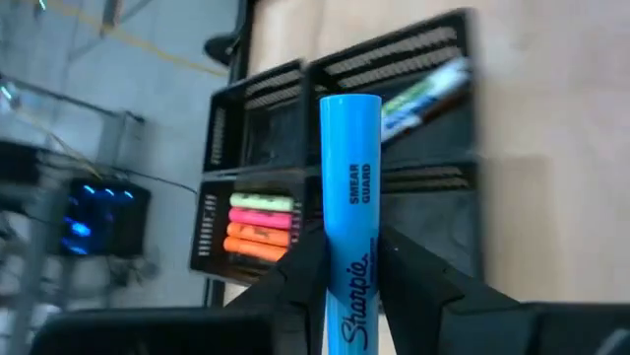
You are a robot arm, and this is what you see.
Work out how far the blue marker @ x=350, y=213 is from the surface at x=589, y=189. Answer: The distance separating the blue marker @ x=350, y=213 and the surface at x=589, y=189 is roughly 21.3 centimeters.
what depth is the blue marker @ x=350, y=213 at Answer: In this image, the depth of the blue marker @ x=350, y=213 is roughly 8.9 centimeters.
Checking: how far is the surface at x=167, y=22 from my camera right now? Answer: Measured from the camera, the surface at x=167, y=22 is 265.8 centimeters away.
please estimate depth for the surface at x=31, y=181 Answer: From the viewpoint of this photo, the surface at x=31, y=181 is 208.0 centimeters away.
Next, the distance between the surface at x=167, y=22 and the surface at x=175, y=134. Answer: The estimated distance from the surface at x=175, y=134 to the surface at x=167, y=22 is 111.3 centimeters.
